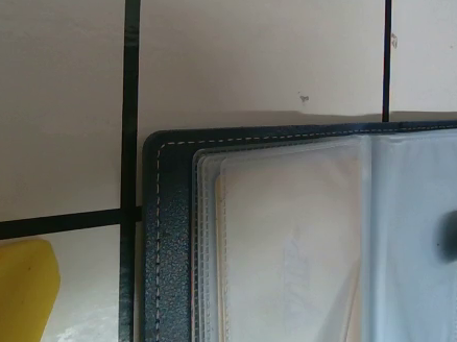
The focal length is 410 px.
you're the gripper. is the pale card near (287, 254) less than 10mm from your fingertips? no
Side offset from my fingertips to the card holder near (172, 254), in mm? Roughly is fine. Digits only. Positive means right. -22
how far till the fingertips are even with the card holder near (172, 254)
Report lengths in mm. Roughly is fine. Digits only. 9
